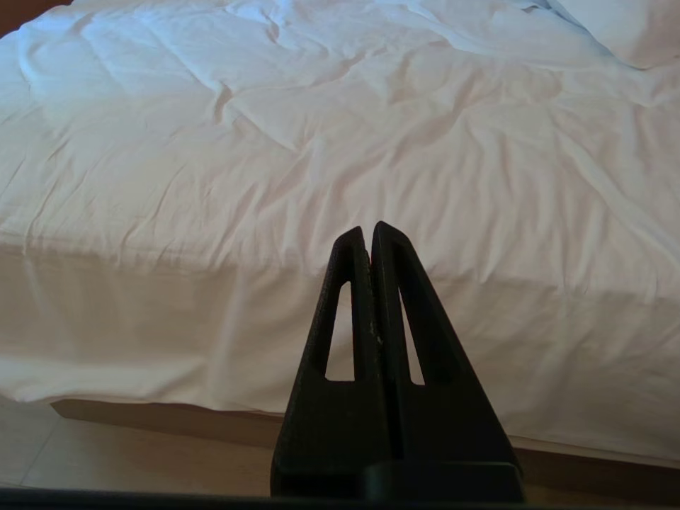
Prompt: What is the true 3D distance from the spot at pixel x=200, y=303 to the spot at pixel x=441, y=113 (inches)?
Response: 14.3 in.

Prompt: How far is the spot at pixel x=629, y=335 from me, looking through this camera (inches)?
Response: 16.2 in.

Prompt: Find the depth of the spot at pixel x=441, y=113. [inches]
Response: 22.4 in.

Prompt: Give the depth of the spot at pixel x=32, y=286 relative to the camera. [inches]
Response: 20.1 in.

